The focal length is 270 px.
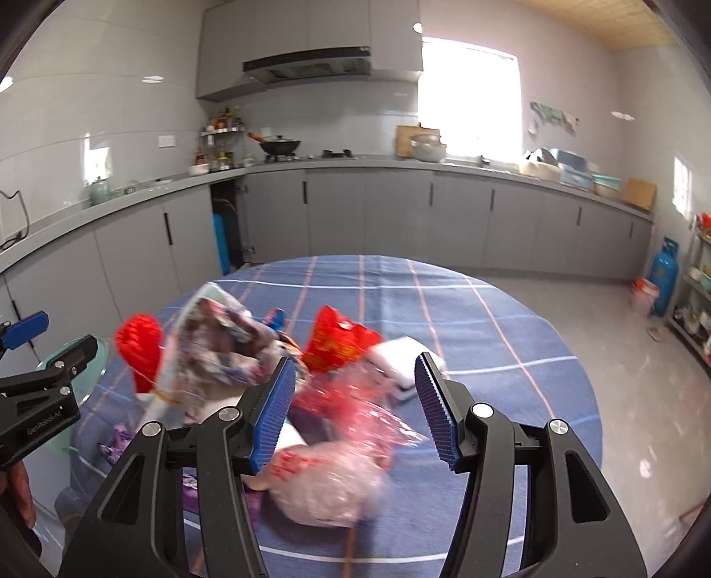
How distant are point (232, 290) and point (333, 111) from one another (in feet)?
6.77

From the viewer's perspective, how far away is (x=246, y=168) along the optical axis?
1.60 m

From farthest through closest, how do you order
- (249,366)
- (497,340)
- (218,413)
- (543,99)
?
(543,99)
(497,340)
(249,366)
(218,413)

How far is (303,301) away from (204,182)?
121.2 centimetres

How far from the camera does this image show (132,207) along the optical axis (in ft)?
2.44

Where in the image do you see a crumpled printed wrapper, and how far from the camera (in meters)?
[222, 343], 0.178 meters

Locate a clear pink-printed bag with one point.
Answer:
(338, 471)

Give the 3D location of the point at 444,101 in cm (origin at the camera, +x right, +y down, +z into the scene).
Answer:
(75.9, -156.1, 176.6)

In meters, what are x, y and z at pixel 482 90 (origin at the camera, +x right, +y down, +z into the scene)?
(1.107, -1.704, 1.674)

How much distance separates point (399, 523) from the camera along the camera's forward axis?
127 mm

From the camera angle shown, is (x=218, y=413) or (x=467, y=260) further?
(x=467, y=260)

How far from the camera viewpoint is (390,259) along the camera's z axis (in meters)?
0.52

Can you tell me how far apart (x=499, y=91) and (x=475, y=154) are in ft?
2.26

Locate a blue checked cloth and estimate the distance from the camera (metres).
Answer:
(489, 320), 0.332 metres

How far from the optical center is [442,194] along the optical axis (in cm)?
161.0

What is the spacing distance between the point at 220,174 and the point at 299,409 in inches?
60.76

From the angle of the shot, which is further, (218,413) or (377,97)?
(377,97)

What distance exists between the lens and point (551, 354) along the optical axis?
10.10 inches

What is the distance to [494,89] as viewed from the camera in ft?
5.41

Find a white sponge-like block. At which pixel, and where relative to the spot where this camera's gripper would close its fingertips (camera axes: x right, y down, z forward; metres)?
[400,351], offset (0.044, 0.020, 0.121)

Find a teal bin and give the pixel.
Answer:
[88,373]

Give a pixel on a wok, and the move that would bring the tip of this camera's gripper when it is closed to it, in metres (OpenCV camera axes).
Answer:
[278, 145], offset (-0.522, -1.066, 1.564)

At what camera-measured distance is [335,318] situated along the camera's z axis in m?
0.25
